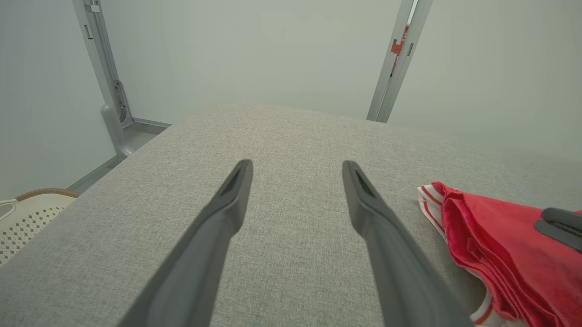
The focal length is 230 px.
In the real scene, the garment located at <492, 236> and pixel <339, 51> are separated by 64.2 centimetres, point to point.
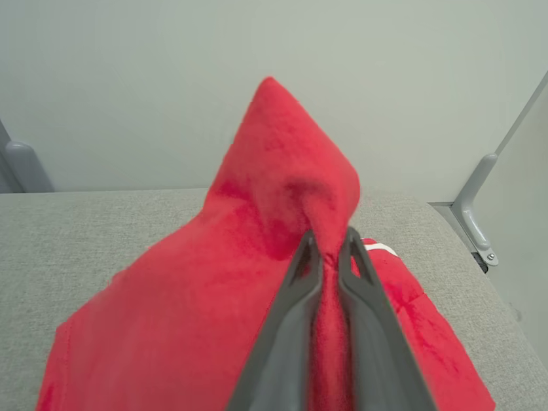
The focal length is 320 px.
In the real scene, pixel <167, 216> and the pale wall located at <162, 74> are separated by 30.6 centimetres, point to point.
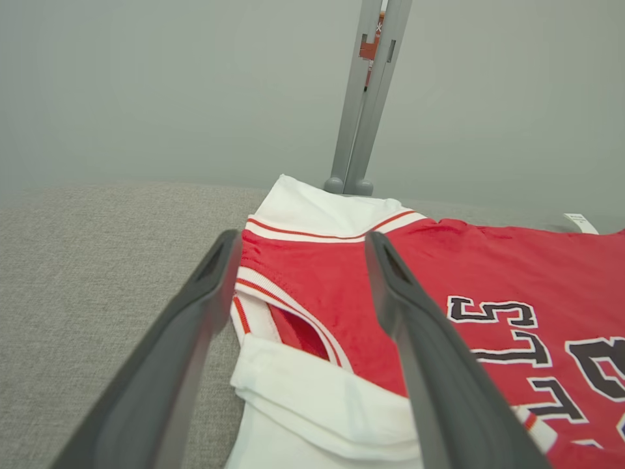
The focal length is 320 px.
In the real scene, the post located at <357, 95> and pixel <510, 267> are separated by 41.3 centimetres, point to point.
